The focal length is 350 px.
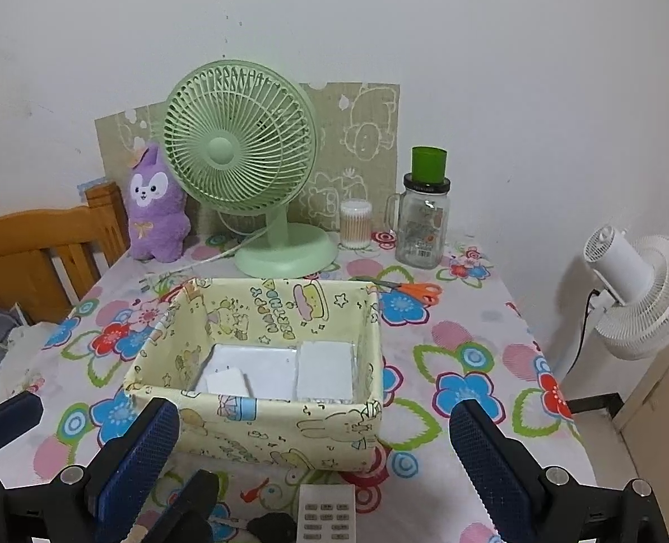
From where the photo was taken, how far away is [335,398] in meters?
0.291

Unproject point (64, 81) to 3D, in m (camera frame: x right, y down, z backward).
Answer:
(-0.557, -0.430, -0.482)

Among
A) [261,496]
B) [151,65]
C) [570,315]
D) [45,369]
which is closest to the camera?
[261,496]

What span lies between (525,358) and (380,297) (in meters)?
0.217

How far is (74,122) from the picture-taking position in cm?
53.6

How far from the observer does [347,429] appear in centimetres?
21.9

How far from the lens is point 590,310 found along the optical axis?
0.580 m

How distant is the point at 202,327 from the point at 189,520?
300 millimetres

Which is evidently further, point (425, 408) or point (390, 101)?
point (390, 101)

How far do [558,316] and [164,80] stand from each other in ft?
3.472

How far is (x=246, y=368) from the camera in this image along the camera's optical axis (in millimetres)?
358

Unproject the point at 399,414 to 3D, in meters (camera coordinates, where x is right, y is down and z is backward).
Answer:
(0.065, 0.139, -0.314)

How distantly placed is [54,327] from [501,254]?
0.961 metres

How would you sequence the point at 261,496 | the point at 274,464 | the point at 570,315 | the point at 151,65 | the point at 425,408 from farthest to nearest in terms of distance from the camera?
the point at 570,315 > the point at 151,65 > the point at 425,408 > the point at 274,464 > the point at 261,496

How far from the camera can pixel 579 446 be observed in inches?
10.11

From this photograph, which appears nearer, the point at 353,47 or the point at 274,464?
the point at 274,464

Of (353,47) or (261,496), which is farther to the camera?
(353,47)

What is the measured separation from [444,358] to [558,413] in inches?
6.06

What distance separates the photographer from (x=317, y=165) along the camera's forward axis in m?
0.616

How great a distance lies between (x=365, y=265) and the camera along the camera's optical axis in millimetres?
557

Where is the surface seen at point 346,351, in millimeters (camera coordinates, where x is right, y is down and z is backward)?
(12, 80, -342)

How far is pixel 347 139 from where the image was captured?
0.590 metres

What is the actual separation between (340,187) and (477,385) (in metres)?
0.432
